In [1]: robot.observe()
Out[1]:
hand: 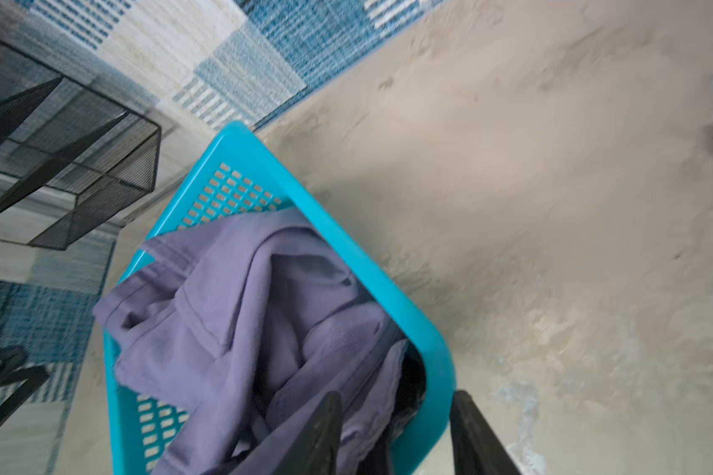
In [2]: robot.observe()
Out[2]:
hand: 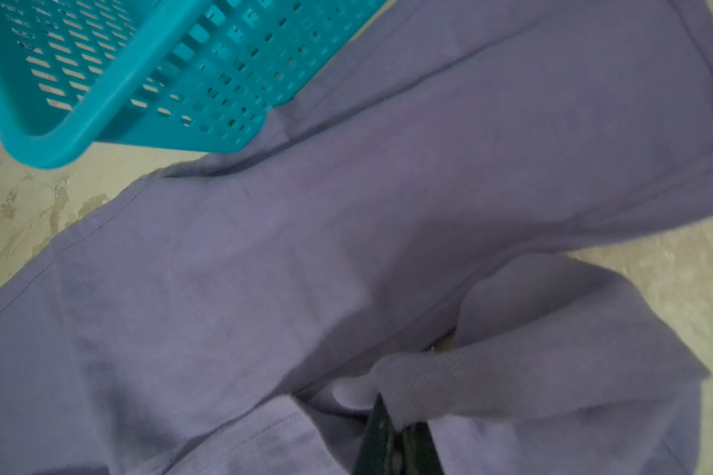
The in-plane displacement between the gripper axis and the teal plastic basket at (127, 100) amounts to 0.112 m to the left and 0.087 m up.
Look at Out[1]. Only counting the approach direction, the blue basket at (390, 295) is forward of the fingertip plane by 0.063 m.
